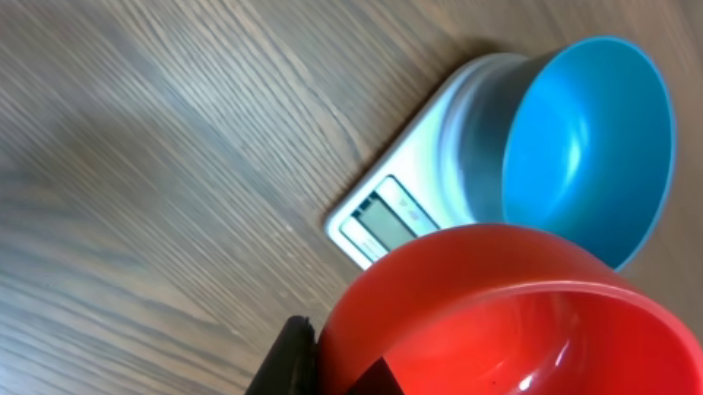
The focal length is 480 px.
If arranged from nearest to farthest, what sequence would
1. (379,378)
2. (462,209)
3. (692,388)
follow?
(379,378) → (692,388) → (462,209)

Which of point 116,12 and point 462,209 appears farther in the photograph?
point 462,209

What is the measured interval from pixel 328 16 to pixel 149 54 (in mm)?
120

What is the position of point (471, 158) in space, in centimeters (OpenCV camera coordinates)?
(8.0, -2.6, 31.9)

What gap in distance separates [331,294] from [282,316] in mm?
40

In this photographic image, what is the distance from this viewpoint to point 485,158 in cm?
29.9

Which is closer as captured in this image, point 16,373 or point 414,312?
point 414,312

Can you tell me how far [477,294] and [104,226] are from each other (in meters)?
0.264

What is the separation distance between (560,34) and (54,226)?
0.425 meters

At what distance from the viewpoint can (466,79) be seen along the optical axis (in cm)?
35.2

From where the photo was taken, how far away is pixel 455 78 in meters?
0.357

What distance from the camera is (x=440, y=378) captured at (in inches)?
3.98

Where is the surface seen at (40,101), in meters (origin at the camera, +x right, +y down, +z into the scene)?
(-0.171, -0.053, 0.251)

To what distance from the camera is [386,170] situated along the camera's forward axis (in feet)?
1.116

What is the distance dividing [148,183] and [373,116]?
163mm

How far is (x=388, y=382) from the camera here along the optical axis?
69 millimetres

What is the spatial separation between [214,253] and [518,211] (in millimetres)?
236

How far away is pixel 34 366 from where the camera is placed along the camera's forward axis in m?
0.275

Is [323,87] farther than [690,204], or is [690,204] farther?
[690,204]

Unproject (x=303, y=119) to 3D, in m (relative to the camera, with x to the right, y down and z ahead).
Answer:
(-0.034, -0.054, 0.325)

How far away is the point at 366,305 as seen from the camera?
8.1 cm

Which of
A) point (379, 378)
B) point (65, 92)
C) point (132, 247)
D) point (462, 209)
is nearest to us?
point (379, 378)

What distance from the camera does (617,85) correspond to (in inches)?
13.61
